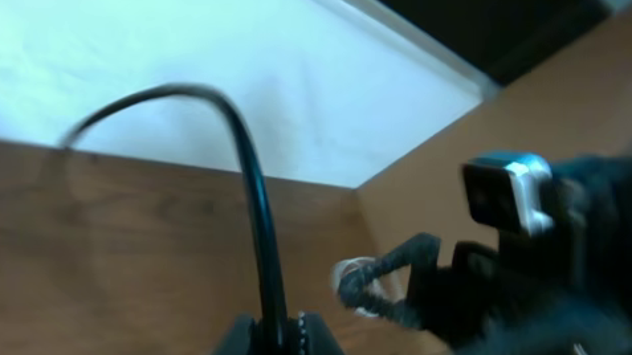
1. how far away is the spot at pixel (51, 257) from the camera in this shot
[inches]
19.0 inches or so.
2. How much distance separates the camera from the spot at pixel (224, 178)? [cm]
77.5 centimetres, roughly.
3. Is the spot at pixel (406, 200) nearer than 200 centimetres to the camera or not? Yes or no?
Yes
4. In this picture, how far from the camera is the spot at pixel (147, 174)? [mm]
Close to 650 millimetres.
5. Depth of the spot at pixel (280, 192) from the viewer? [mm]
869 millimetres from the camera.
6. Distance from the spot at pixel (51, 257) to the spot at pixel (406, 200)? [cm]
Roughly 73.2 centimetres.
